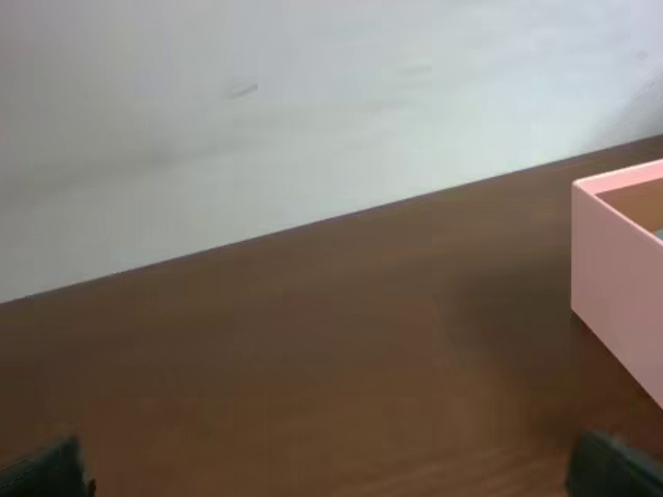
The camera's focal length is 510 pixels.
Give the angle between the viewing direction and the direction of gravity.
64°
